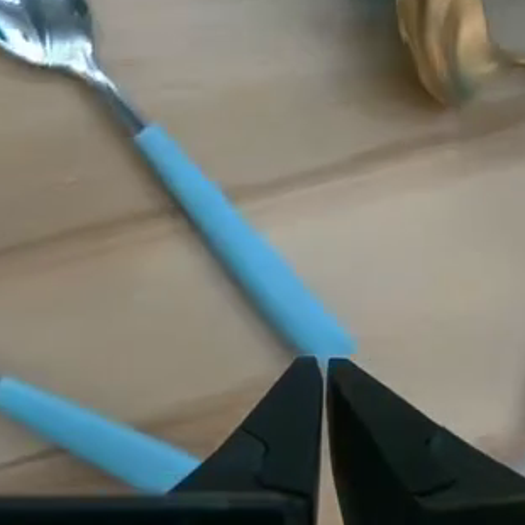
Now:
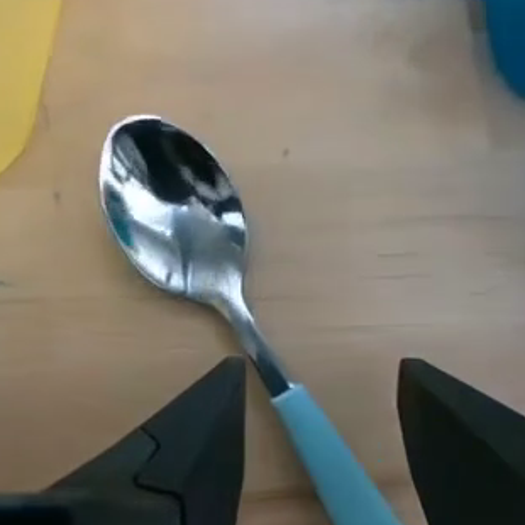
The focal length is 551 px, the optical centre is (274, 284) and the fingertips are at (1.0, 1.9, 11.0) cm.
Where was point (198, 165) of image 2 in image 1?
out of view
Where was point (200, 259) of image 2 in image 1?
[52, 29]
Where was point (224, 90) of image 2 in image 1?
out of view
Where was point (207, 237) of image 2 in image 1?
[54, 8]
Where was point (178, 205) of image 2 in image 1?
out of view
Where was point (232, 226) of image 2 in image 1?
out of view
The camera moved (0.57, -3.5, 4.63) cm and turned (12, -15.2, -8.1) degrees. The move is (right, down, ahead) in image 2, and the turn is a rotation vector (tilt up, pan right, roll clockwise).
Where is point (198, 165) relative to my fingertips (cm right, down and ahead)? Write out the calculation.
Same point in image 1: out of view, so can't triangulate
Depth ≈ 12.4 cm
Right of the camera = (x - centre x) * depth / focal length = (198 - 274) * 12.4 / 551 = -1.7 cm
Down from the camera = (y - centre y) * depth / focal length = (165 - 284) * 12.4 / 551 = -2.7 cm
Offset = (right, down, depth) - fingertips = (-1.7, -2.7, 12.4) - (1.0, 1.9, 11.0) = (-2.7, -4.6, 1.4) cm
Between the fingers? no
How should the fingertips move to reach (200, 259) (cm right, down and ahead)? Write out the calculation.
Same point in image 1: (52, 29)
Lens distortion: small
Without the rotation = (52, 29) rotated by (-12, 15.2, 8.1) degrees = (243, 154)
Disparity in y = 154 - 259 = -105 px
Pixels from centre = 154 - 284 = -130 px
Depth = (focal length * move down - pixels from centre * move ahead) / disparity = (551 * (-3.5) - (-130) * 4.63) / (-105) = (-1928.5 - (-601.9)) / (-105) = -1326.6 / (-105) = 12.6 cm
Right of the camera = (x - centre x) * depth / focal length = (200 - 274) * 12.6 / 551 = -1.7 cm
Down from the camera = (y - centre y) * depth / focal length = (259 - 284) * 12.6 / 551 = -0.6 cm
Offset = (right, down, depth) - fingertips = (-1.7, -0.6, 12.6) - (1.0, 1.9, 11.0) = (-2.7, -2.5, 1.6) cm
Between the fingers? no
